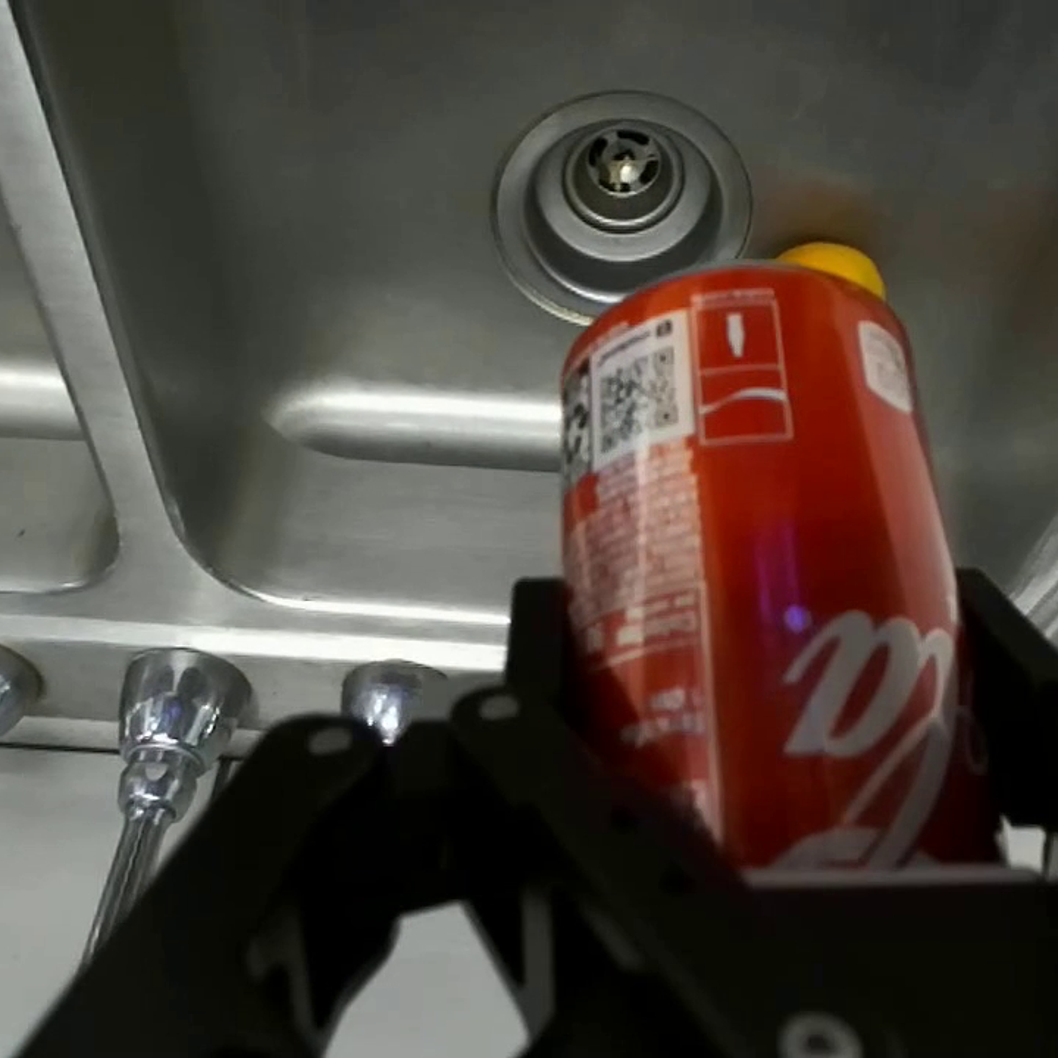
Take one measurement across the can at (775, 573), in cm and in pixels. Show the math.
Real size ≈ 5.1 cm
Edges: (569, 607), (946, 545)
Apparent size = √((946 − 569)² + (607 − 545)²) = 382 px
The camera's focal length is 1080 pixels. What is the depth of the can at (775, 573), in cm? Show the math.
Distance from the camera = focal length × real size / apparent size = 1080 × 5.1 / 382 = 14.4 cm
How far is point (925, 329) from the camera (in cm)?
49.1
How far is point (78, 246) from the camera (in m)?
0.345
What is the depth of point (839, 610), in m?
0.130
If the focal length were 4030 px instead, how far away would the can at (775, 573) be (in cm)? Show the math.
Distance from the camera = focal length × real size / apparent size = 4030 × 5.1 / 382 = 53.8 cm
